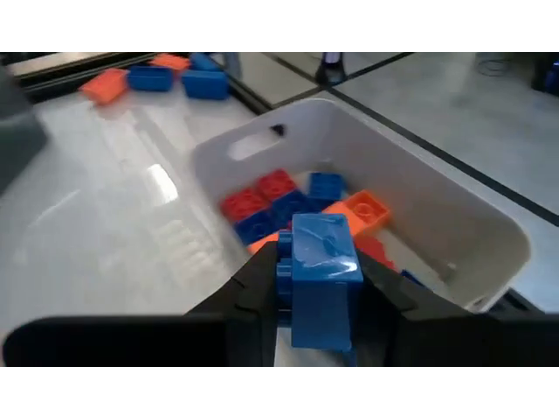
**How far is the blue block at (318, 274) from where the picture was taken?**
0.08 m

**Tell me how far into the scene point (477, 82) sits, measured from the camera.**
2.08 m

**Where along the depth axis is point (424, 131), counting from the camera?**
1.73 m

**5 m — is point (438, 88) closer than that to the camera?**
yes

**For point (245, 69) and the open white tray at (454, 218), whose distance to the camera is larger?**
point (245, 69)

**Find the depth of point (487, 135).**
1.68 m

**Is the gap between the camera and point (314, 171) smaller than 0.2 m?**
no

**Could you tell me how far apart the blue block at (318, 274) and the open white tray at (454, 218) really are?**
0.16 m

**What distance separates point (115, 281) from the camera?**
0.24 m

